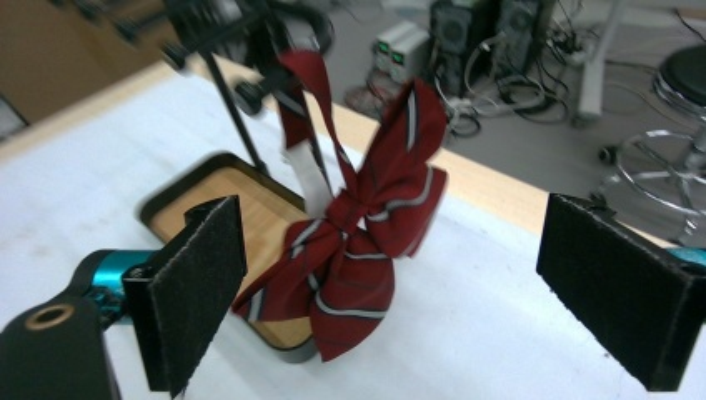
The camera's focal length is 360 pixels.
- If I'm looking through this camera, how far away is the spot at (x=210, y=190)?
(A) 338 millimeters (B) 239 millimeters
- A
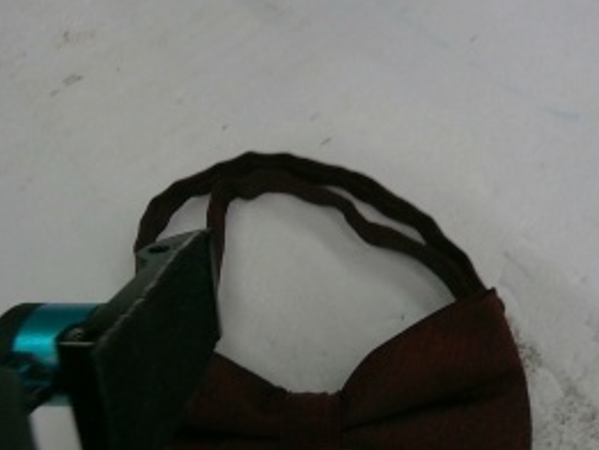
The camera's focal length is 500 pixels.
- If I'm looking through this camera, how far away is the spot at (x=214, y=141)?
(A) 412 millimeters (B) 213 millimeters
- B
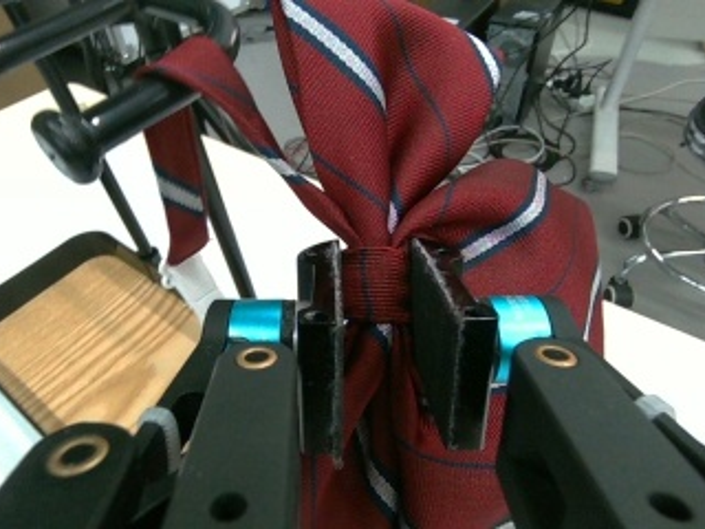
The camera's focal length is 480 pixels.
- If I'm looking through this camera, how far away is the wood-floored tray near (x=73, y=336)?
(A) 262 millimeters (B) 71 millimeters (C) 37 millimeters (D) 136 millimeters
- A
